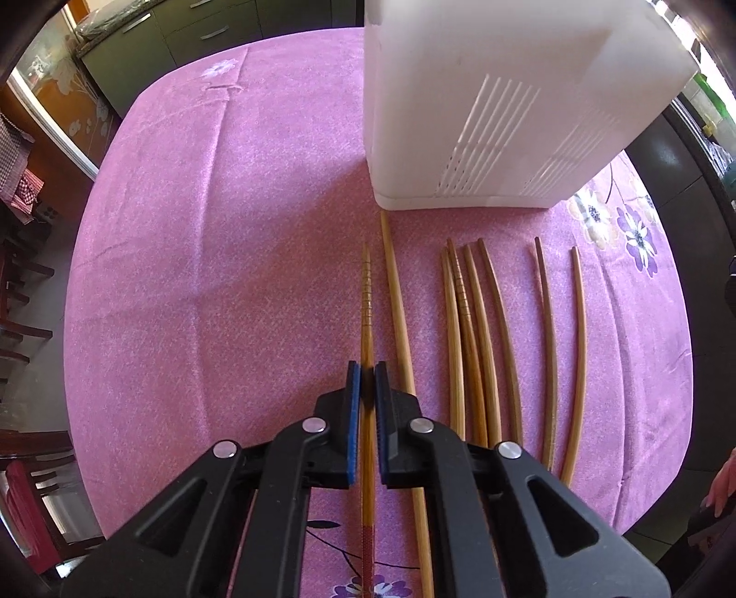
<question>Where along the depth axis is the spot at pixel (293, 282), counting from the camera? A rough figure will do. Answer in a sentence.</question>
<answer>The camera depth at the spot at pixel (293, 282) is 142 millimeters.</answer>
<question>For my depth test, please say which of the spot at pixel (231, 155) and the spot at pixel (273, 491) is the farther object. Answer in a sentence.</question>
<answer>Comparing the spot at pixel (273, 491) and the spot at pixel (231, 155), the more distant object is the spot at pixel (231, 155).</answer>
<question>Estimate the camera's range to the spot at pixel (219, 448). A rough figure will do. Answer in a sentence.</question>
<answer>The distance between the camera and the spot at pixel (219, 448) comes out to 65 millimeters.</answer>
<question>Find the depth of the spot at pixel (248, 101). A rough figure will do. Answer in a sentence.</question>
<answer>The distance between the camera and the spot at pixel (248, 101) comes out to 178 millimeters.</answer>
